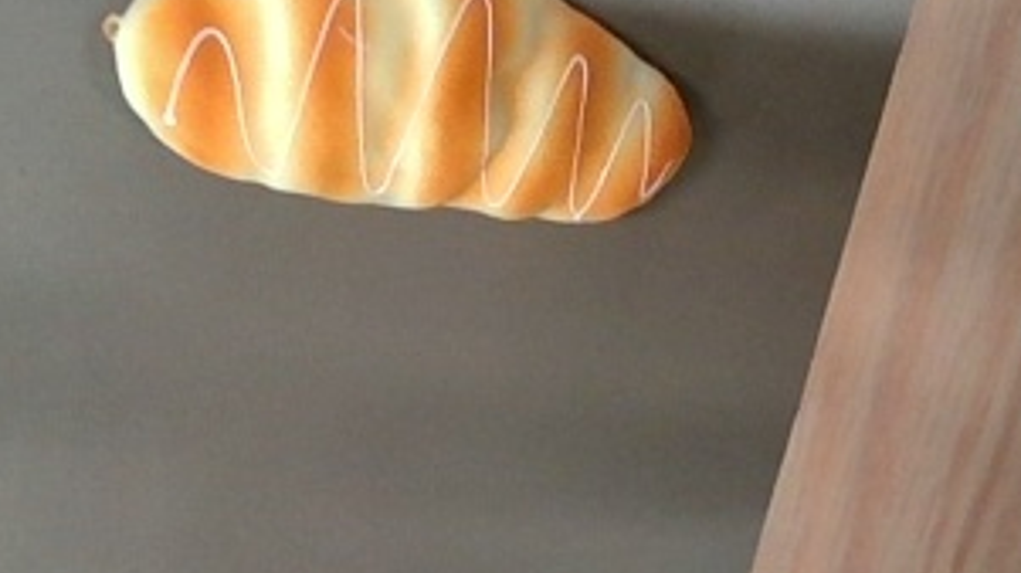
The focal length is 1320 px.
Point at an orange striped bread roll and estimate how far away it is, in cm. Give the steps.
Pixel: (384, 66)
Endpoints: (112, 38), (676, 97)
Apparent size = sqrt((676 - 112)^2 + (97 - 38)^2) = 567 px
True size: about 13.0 cm
Depth = focal length * true size / apparent size = 1320 * 13.0 / 567 = 30.3 cm
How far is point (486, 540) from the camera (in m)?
0.392
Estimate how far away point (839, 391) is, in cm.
18.5
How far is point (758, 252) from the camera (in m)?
0.372
